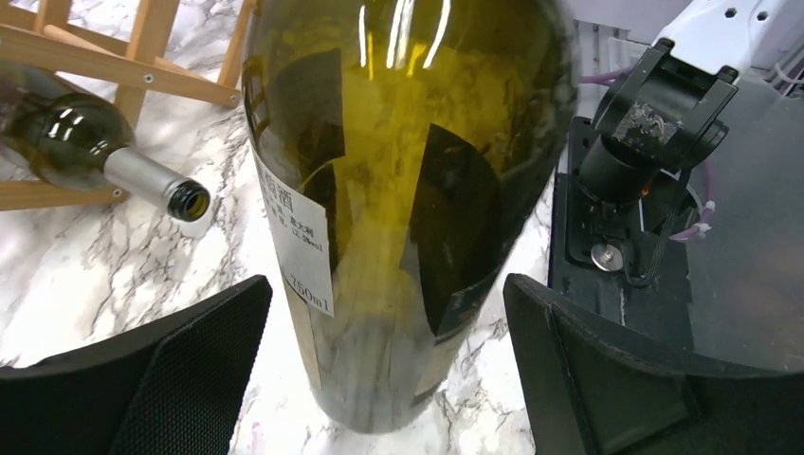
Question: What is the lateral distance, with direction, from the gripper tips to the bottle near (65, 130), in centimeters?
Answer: The lateral shift required before the jaws line up with the bottle near (65, 130) is 22 cm to the left.

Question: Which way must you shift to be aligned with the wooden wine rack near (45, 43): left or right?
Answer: To bring the tool in line with the wooden wine rack near (45, 43), nudge it left.

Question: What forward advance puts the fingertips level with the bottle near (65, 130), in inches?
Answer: The forward offset of the bottle near (65, 130) from the gripper's fingertips along the gripper's pointing direction is 6 in.

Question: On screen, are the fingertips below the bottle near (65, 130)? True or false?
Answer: True.

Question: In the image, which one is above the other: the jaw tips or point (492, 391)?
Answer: In the image, the jaw tips are above point (492, 391).

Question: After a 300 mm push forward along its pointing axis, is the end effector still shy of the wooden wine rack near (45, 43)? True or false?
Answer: False

